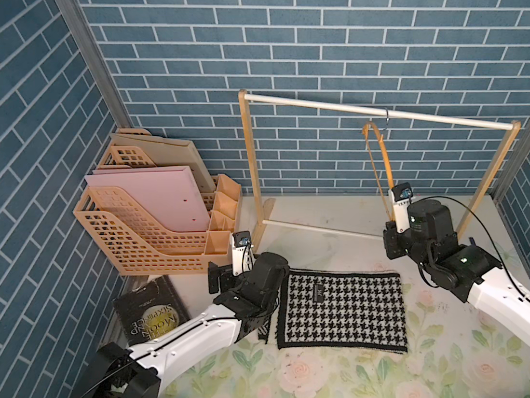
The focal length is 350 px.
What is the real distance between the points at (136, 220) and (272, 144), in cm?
44.9
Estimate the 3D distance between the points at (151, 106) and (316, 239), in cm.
61.5
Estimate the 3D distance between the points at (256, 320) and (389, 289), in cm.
46.1
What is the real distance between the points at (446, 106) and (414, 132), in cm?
11.1
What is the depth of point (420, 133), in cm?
107.6
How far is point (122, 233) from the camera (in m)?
0.881
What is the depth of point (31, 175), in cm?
70.0
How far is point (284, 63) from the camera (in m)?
0.914
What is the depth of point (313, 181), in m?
1.229
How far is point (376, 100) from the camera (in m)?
0.991
